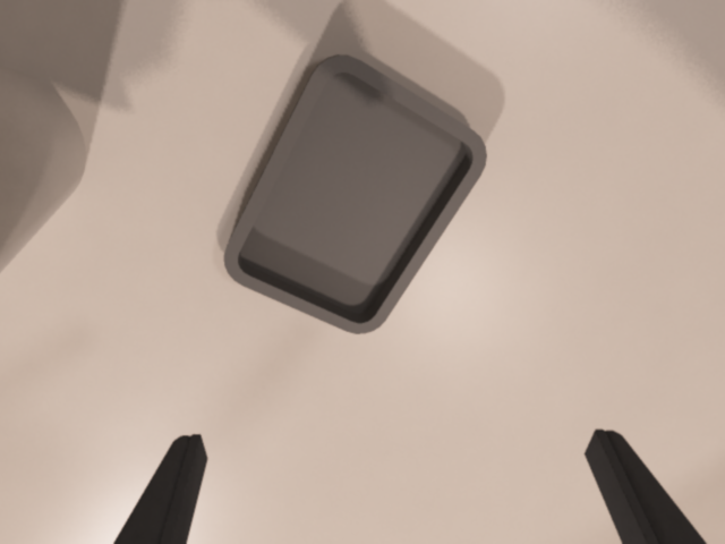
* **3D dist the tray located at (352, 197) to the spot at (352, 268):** 3 cm.
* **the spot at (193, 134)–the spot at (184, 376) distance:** 11 cm.
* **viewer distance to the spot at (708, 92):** 20 cm.
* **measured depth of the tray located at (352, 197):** 20 cm.
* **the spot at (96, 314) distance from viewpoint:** 22 cm.
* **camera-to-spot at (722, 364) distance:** 26 cm.
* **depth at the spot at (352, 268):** 22 cm.
